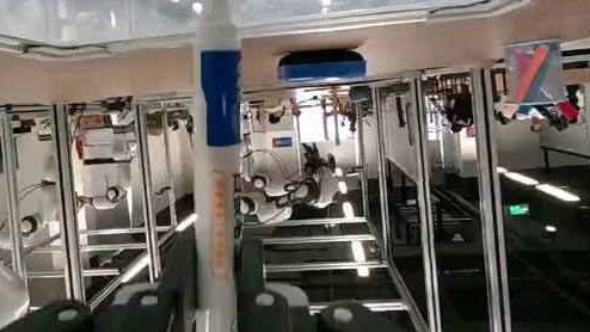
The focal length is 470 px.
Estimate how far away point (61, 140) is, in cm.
146.8
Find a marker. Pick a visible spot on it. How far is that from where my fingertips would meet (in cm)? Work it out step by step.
Where the fingertips would meet: pixel (221, 262), depth ≈ 15.6 cm
Marker: pixel (217, 45), depth ≈ 13.2 cm
Forward = object depth - fingertip depth = 13.2 - 15.6 = -2.4 cm
Right of the fingertips ≈ 0.0 cm
Down from the fingertips ≈ -6.9 cm
Distance = √(forward² + right² + down²) = √((-2.4)² + 0.0² + (-6.9)²) = 7.3 cm
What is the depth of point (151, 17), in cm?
24.5
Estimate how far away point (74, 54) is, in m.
0.322
